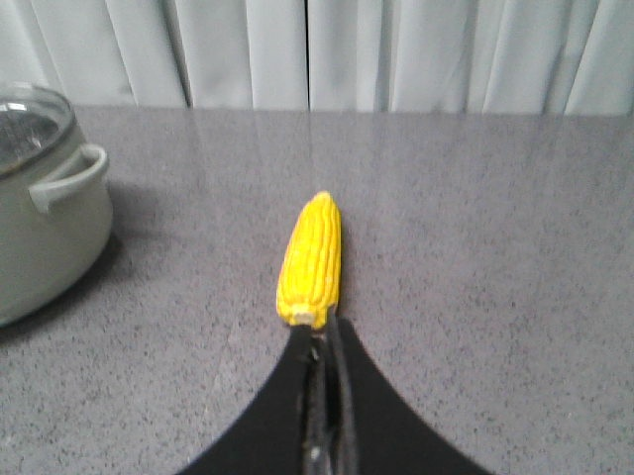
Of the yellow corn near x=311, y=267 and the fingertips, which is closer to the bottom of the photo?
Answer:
the fingertips
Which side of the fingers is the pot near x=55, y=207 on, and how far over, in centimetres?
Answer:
20.8 cm to the left
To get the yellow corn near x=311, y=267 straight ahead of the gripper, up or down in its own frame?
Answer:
down
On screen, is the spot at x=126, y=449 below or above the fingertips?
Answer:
below
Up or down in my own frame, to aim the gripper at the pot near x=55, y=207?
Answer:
down
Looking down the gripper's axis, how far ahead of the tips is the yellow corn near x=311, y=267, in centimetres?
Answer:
26.6 cm
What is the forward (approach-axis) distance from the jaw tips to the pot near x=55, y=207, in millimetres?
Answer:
268 mm
